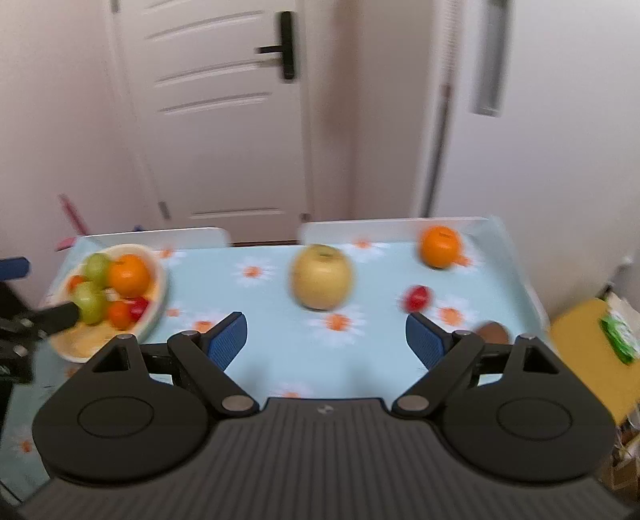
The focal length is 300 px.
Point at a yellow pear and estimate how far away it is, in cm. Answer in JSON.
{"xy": [322, 276], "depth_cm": 31.1}
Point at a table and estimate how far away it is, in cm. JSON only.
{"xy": [260, 300], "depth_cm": 35.3}
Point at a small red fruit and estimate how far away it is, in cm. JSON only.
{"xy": [418, 298], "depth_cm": 31.9}
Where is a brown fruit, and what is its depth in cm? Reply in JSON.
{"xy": [492, 332], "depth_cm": 26.3}
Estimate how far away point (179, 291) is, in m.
0.363
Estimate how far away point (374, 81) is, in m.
0.683
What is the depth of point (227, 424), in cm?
4.9
